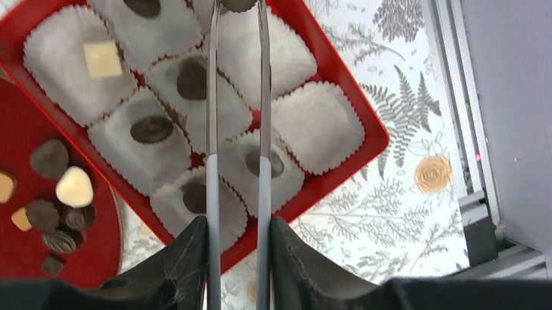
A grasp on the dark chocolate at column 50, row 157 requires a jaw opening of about 3 cm.
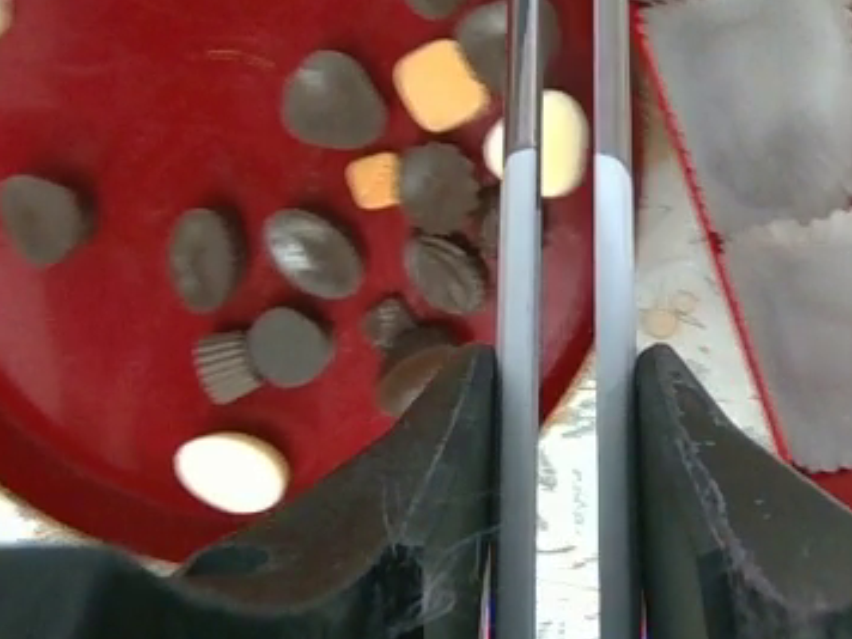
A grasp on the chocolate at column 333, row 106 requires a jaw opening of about 3 cm.
